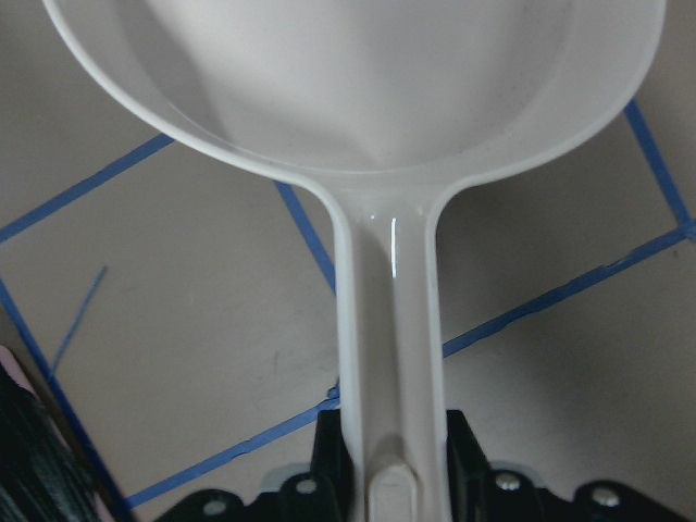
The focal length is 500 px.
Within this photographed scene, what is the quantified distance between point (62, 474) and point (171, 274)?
17.0cm

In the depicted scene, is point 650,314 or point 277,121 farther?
point 650,314

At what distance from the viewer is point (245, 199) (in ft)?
1.22

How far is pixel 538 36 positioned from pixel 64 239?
0.35m

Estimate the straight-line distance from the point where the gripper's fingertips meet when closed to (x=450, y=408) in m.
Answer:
0.23

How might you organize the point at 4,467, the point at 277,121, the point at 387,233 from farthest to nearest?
the point at 4,467
the point at 277,121
the point at 387,233

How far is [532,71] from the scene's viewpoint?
0.20 meters

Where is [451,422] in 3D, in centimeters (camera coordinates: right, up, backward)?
(2.9, -4.6, -14.6)

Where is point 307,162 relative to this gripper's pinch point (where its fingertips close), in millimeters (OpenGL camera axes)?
(-30, 98, -43)

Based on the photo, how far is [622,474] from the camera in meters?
0.37

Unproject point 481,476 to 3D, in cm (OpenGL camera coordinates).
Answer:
(3.0, -4.9, -11.7)

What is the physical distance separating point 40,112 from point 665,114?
44.9 centimetres

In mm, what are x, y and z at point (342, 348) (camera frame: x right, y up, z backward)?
(-2, -24, -143)

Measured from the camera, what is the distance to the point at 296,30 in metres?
0.21

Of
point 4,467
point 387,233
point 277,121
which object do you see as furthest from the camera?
point 4,467

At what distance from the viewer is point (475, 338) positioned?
14.59 inches

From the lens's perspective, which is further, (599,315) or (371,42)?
(599,315)

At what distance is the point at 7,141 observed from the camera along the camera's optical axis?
37.9 centimetres

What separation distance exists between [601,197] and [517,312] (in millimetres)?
100

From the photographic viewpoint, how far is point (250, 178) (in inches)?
14.58

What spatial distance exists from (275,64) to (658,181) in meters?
0.29

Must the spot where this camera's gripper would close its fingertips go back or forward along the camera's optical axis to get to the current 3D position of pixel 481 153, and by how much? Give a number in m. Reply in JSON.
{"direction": "forward", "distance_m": 0.028}

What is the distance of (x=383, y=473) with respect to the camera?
136 mm

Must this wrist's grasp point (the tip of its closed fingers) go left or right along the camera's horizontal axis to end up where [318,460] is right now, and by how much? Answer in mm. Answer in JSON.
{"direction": "left", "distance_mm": 21}

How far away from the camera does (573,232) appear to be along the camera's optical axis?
0.36 meters

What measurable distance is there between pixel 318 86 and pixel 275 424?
0.27 meters
